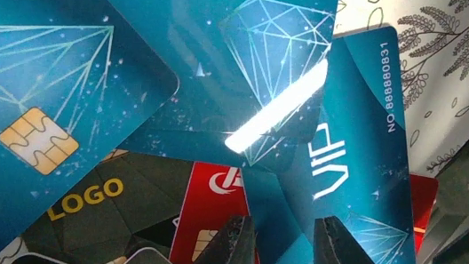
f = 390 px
**If the gripper traveled in a straight line from the camera to each object, which trip would be shorter, the blue VIP card at pixel (34,78) or the teal VIP card at pixel (343,180)?
[A] the blue VIP card [B] the teal VIP card**
[A] the blue VIP card

**In standard image pixel coordinates, would the check x(the blue VIP card at pixel (34,78)) < x(the teal VIP card at pixel (343,180)) pass?
[A] no [B] yes**
[B] yes

**Which way would a fan aimed from the red VIP card at pixel (214,203) at the blue VIP card at pixel (34,78) push the air, left or right as seen by the camera?
[A] right [B] left**
[B] left

**If you extend the line from the red VIP card at pixel (214,203) through the teal VIP card at pixel (343,180) beyond the teal VIP card at pixel (343,180), does it keep heading left or right horizontally?
[A] left [B] right**
[B] right

**Leaving out the nearer of the blue VIP card at pixel (34,78) and the teal VIP card at pixel (343,180) to the camera, is the teal VIP card at pixel (343,180) the one left?
[A] yes [B] no**
[A] yes

**With y pointing up, when moving the mouse from the blue VIP card at pixel (34,78) to the red VIP card at pixel (214,203), is the vertical offset negative or positive?
[A] positive [B] negative**
[B] negative

